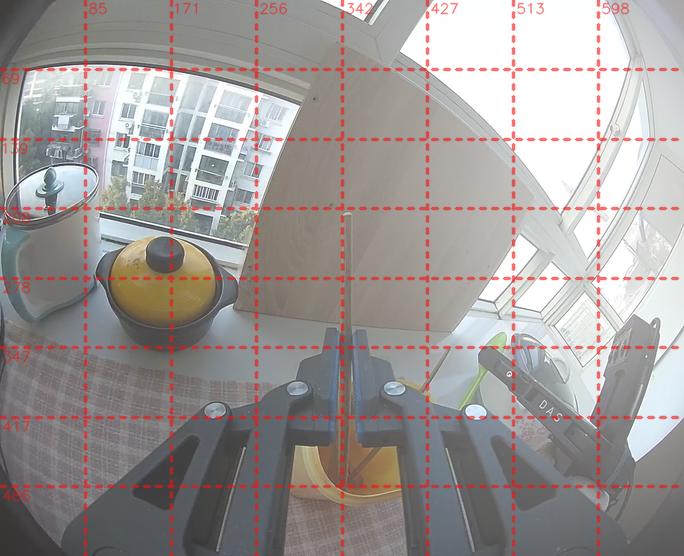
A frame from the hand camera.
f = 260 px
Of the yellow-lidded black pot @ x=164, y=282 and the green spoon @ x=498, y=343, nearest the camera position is the green spoon.
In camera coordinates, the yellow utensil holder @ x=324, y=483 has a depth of 14.0 centimeters.
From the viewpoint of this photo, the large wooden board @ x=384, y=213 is 38.9 centimeters away.
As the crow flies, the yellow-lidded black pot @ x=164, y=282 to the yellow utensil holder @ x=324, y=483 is 25.9 centimeters.
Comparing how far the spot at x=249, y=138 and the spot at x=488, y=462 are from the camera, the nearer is the spot at x=488, y=462.
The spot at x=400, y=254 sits 44.4 centimeters from the camera.
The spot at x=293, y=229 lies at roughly 35.8 centimeters from the camera.
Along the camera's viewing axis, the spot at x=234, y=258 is 46.1 centimeters out.
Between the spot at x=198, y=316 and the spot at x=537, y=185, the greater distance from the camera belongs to the spot at x=537, y=185.
